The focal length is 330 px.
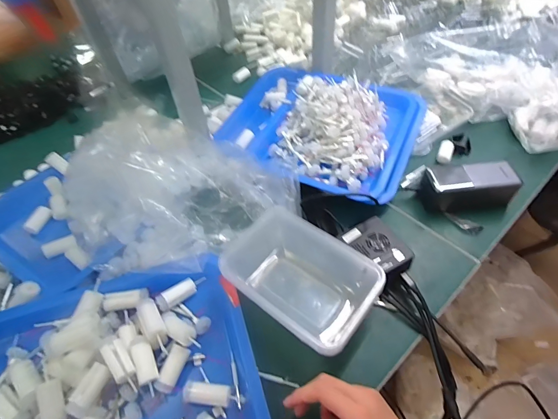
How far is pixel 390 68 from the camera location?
70.7 cm

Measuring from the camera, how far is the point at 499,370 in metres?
1.02

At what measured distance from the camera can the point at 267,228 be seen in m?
0.45

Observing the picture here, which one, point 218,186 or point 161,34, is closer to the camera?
point 161,34

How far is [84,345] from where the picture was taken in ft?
1.13

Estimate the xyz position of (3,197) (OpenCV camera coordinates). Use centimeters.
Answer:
(-42.3, -1.8, 51.1)

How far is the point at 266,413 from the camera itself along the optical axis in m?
0.33

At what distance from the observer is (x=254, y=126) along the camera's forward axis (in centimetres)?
63.1

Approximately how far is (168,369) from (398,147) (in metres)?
0.45

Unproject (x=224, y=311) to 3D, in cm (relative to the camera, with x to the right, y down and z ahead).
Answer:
(-6.6, 12.3, 40.5)

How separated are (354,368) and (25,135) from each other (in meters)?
0.76

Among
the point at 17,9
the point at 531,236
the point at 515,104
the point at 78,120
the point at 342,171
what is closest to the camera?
the point at 342,171

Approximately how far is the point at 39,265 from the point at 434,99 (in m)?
0.73

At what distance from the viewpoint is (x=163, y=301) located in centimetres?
41.2

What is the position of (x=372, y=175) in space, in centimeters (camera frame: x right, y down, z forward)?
(14.4, -5.2, 51.3)

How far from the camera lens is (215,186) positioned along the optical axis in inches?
21.18

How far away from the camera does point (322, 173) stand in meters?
0.52

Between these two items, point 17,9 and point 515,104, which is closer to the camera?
point 515,104

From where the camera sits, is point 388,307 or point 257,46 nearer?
point 388,307

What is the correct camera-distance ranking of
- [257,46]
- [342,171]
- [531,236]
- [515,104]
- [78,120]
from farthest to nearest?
[531,236] → [257,46] → [78,120] → [515,104] → [342,171]

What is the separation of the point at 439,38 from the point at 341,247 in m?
0.51

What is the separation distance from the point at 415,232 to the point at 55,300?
499 mm

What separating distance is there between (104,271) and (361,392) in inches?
13.43
